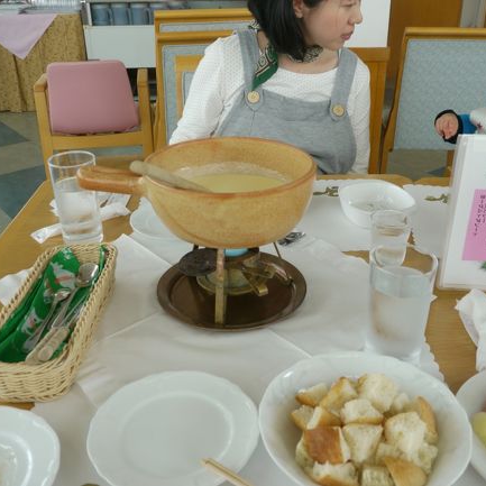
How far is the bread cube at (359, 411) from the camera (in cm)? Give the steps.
Opposite edges: (340, 414), (382, 414)
Physical size across the view ~ 4.3 cm
Apparent size = 382 - 340 = 42 px
Focal length ~ 550 px
Distance = focal length * physical size / apparent size = 550 * 4.3 / 42 = 56.3 cm
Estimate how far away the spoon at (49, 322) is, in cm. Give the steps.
Opposite edges: (75, 289), (26, 359)
Physical size across the view ~ 12.1 cm
Apparent size = sqrt((75 - 26)**2 + (359 - 289)**2) = 85 px
Distance = focal length * physical size / apparent size = 550 * 12.1 / 85 = 78.3 cm
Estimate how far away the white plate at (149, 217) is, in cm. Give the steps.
Opposite edges: (140, 199), (172, 239)
Physical size across the view ~ 10.1 cm
Apparent size = sqrt((172 - 140)**2 + (239 - 199)**2) = 51 px
Distance = focal length * physical size / apparent size = 550 * 10.1 / 51 = 108.9 cm
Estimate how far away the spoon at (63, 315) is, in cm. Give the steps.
Opposite edges: (98, 264), (37, 364)
Physical size across the view ~ 15.9 cm
Apparent size = sqrt((98 - 37)**2 + (364 - 264)**2) = 117 px
Distance = focal length * physical size / apparent size = 550 * 15.9 / 117 = 74.7 cm
